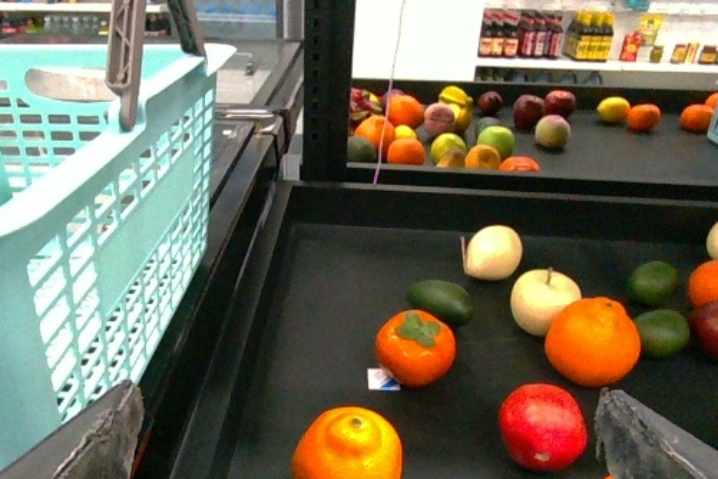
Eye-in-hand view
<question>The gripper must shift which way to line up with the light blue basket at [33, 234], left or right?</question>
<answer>left</answer>
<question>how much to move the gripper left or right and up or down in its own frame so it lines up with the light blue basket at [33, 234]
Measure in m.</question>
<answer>left by 0.119 m; down by 0.025 m</answer>
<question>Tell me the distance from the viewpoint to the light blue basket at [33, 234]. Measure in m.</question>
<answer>0.221 m</answer>
